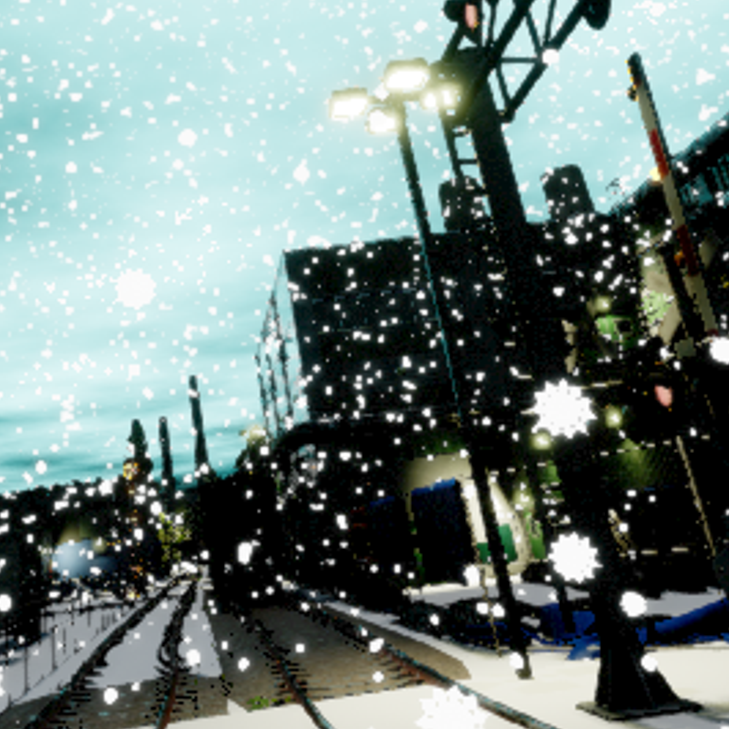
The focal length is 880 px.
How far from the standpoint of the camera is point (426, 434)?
41.0 meters

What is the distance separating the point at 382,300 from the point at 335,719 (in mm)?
29803

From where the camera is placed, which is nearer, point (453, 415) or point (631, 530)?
point (631, 530)

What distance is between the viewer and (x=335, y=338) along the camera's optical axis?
135 ft

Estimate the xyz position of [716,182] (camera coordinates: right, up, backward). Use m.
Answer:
(13.50, 7.51, -36.22)

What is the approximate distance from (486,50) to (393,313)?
30.6 m

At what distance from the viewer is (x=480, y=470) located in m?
15.1

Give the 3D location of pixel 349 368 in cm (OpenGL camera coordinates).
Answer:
(-94, 14, -4092)

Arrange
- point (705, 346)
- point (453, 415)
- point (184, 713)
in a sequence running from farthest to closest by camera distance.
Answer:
point (453, 415) → point (184, 713) → point (705, 346)

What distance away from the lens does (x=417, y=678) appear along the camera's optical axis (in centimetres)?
1597

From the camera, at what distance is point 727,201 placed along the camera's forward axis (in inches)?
1420

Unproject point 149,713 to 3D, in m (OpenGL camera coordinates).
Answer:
(-3.66, -5.54, -15.41)

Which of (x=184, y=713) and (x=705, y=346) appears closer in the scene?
(x=705, y=346)

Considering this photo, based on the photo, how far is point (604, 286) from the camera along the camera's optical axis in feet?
144

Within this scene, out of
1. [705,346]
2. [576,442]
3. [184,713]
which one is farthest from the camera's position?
[184,713]

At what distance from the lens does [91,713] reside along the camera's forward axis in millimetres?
16204

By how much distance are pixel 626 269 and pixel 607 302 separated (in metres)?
1.91

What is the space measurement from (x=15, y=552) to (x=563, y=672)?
1000 inches

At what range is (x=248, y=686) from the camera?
17680mm

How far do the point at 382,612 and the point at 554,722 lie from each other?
63.0 ft

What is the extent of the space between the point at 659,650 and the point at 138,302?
48.0 ft

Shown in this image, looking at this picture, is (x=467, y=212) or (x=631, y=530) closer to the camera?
(x=467, y=212)

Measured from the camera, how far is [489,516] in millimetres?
14978
